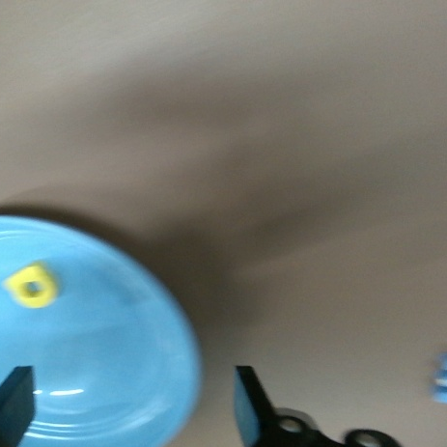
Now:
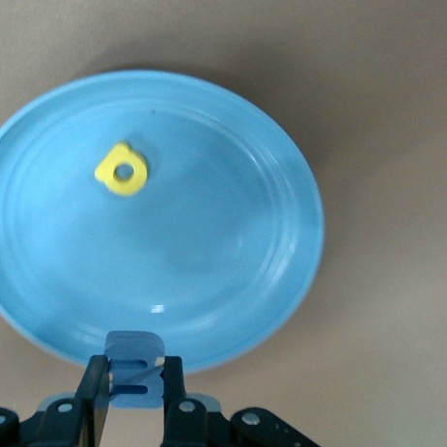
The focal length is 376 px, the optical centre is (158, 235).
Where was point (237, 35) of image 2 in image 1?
[156, 208]
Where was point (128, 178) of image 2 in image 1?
[35, 294]
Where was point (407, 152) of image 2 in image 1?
[288, 333]
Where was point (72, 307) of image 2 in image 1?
out of view
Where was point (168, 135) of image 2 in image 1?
[78, 270]
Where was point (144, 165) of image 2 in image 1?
[52, 288]
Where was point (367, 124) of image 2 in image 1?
[256, 303]
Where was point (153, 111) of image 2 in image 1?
[67, 250]
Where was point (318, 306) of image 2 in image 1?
[192, 435]
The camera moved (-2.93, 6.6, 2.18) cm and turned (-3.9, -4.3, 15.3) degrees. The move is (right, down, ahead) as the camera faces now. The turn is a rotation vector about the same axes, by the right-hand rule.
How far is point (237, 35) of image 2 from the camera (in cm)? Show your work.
In image 1: (156, 208)
Lens distortion: small
With the camera's turn undone = (156, 208) rotated by (3.9, 4.3, -15.3) degrees = (173, 180)
Shift in y = 180 - 35 = 145 px
Pixels from centre = 180 - 235 = -55 px
Depth = (focal length · move down - pixels from centre · move ahead) / shift = (376 · 6.6 - (-55) · 2.18) / 145 = (2481.6 - (-119.9)) / 145 = 2601.5 / 145 = 17.9 cm
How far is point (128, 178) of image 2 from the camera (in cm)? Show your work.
In image 1: (35, 294)
Lens distortion: small
With the camera's turn undone = (35, 294) rotated by (3.9, 4.3, -15.3) degrees = (82, 293)
Shift in y = 293 - 178 = 115 px
Pixels from centre = 293 - 235 = 58 px
Depth = (focal length · move down - pixels from centre · move ahead) / shift = (376 · 6.6 - 58 · 2.18) / 115 = (2481.6 - 126.44) / 115 = 2355.16 / 115 = 20.5 cm
